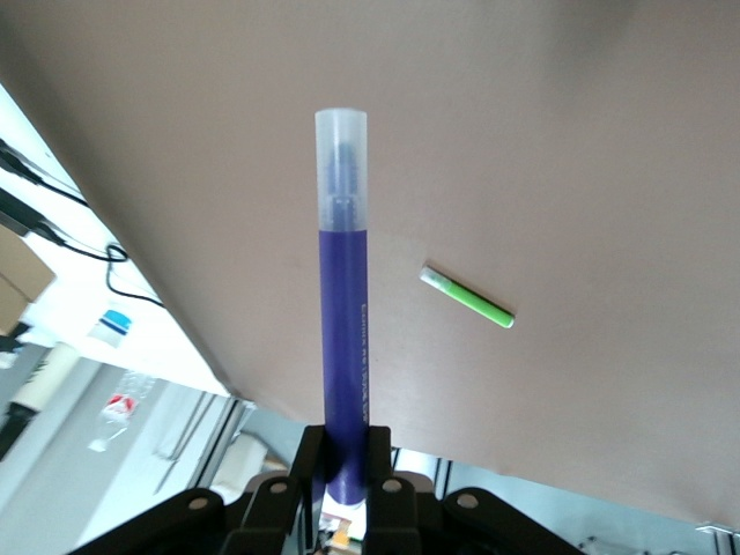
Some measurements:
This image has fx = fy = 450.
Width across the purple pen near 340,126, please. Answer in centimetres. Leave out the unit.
1.4
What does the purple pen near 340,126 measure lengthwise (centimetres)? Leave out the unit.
12.9
